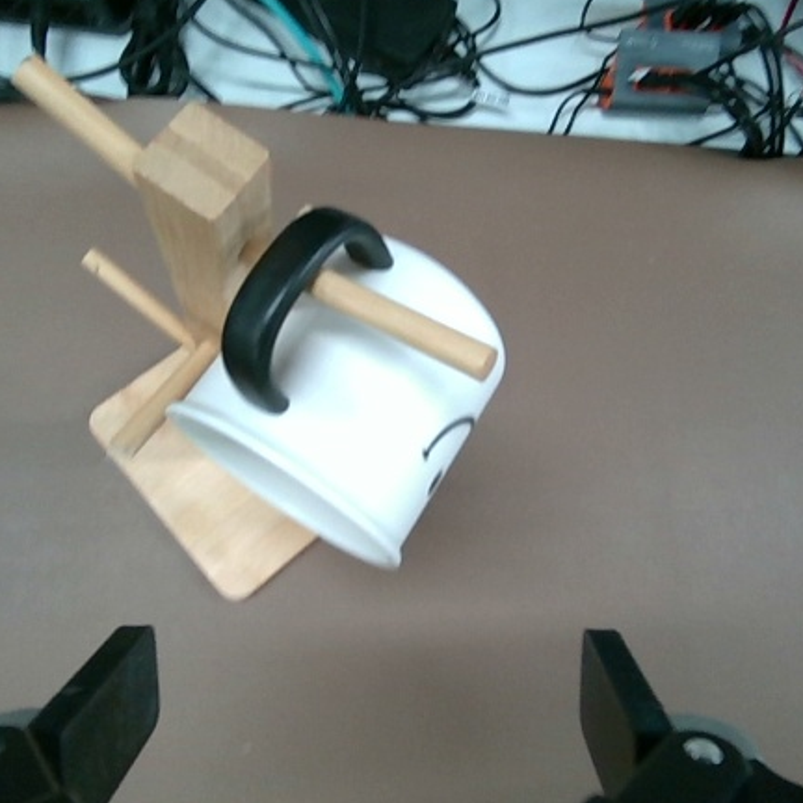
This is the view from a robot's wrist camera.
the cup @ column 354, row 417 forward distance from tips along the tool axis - 6cm
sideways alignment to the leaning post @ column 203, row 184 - Left: 4cm
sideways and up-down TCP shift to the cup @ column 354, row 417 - Left: 1cm / up: 5cm
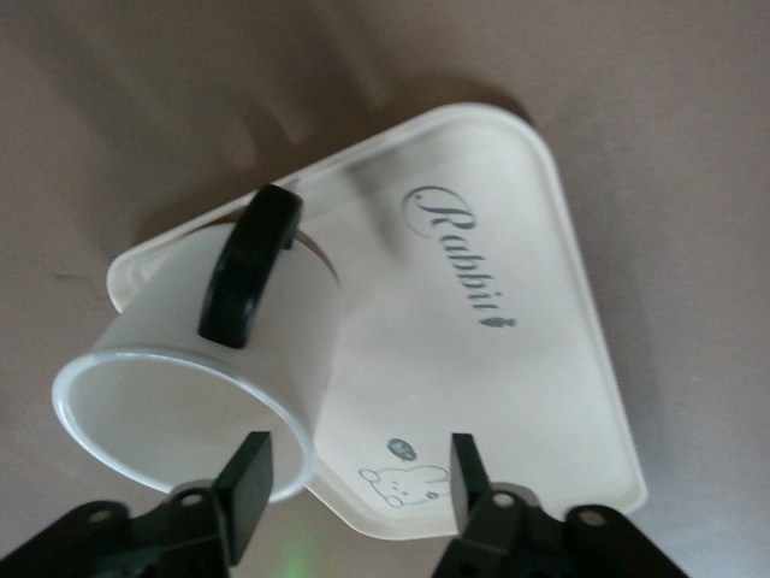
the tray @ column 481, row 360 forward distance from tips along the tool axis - 9cm
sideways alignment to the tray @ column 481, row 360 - Right: 6cm
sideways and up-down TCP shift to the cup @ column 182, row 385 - Left: 8cm / up: 2cm
